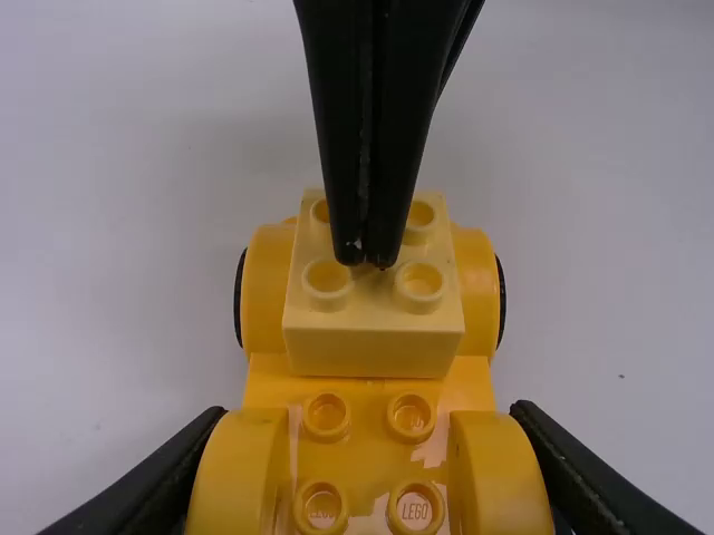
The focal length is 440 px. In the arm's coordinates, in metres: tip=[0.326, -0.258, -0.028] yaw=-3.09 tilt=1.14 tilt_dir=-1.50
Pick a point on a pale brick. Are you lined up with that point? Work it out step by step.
Pale brick: pixel (374, 346)
Spot straight below the gripper: (368, 429)
Gap right in the image ≈ 0.002 m
Gap up in the image ≈ 0.008 m
Image right, in the arm's axes = (cos(yaw), sin(yaw)) = (cos(-3.09), sin(-3.09)) = (-0.999, -0.052)
Image up, in the arm's axes = (-sin(yaw), cos(yaw)) = (0.052, -0.999)
Move = gap right × image right + gap up × image up = 0.002 × (-0.999, -0.052) + 0.008 × (0.052, -0.999) = (-0.002, -0.008) m
Target = tip + move = (0.326, -0.258) + (-0.002, -0.008) = (0.324, -0.266) m
Distance to move = √((-0.002)² + (-0.008)²) = 0.008 m
Lined up (within 0.02 m)? 0.008 < 0.02, so yes
